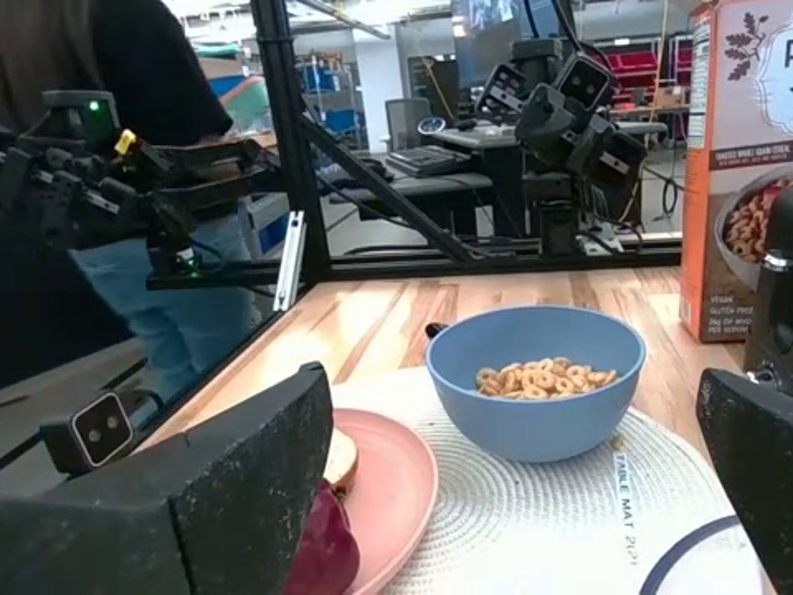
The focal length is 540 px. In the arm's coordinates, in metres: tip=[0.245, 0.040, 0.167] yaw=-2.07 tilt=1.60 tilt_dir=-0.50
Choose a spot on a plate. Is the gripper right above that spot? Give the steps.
Plate: pixel (390, 498)
Where the gripper would land: below the image
Offset right in the image ≈ -0.074 m
Offset up in the image ≈ 0.177 m
Image right, in the arm's axes = (cos(yaw), sin(yaw)) = (cos(-2.07), sin(-2.07)) = (-0.479, -0.878)
Image up, in the arm's axes = (-sin(yaw), cos(yaw)) = (0.878, -0.479)
Move = offset right × image right + offset up × image up = -0.074 × (-0.479, -0.878) + 0.177 × (0.878, -0.479) = (0.191, -0.020) m
New position = tip + move = (0.245, 0.040) + (0.191, -0.020) = (0.436, 0.020) m
Length of the move = √(0.191² + (-0.020)²) = 0.192 m
Lined up (within 0.02 m)? 0.192 ≥ 0.02, so no
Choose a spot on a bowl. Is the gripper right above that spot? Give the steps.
Bowl: pixel (526, 430)
Where the gripper would land: below the image
Offset right in the image ≈ 0.012 m
Offset up in the image ≈ 0.179 m
Image right, in the arm's axes = (cos(yaw), sin(yaw)) = (cos(-2.07), sin(-2.07)) = (-0.479, -0.878)
Image up, in the arm's axes = (-sin(yaw), cos(yaw)) = (0.878, -0.479)
Move = offset right × image right + offset up × image up = 0.012 × (-0.479, -0.878) + 0.179 × (0.878, -0.479) = (0.151, -0.096) m
New position = tip + move = (0.245, 0.040) + (0.151, -0.096) = (0.396, -0.056) m
Length of the move = √(0.151² + (-0.096)²) = 0.179 m
Lined up (within 0.02 m)? 0.179 ≥ 0.02, so no
